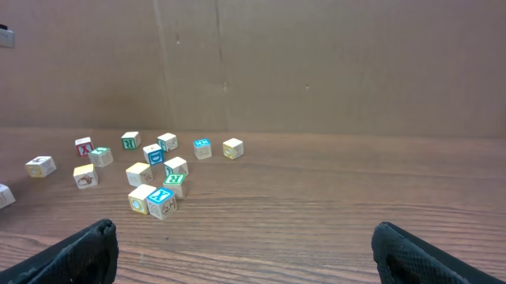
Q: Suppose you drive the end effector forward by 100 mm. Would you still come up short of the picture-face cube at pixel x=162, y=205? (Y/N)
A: Y
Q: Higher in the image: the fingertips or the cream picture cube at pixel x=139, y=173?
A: the cream picture cube at pixel x=139, y=173
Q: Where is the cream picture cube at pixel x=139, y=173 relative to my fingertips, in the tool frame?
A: 190 mm left, then 160 mm down, then 298 mm forward
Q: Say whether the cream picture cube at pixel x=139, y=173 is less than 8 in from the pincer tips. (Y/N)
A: N
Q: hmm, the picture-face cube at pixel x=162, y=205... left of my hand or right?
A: left
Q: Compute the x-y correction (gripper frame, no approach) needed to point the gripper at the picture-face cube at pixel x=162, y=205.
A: 126 mm left, then 162 mm down
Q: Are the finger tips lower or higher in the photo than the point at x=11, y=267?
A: higher
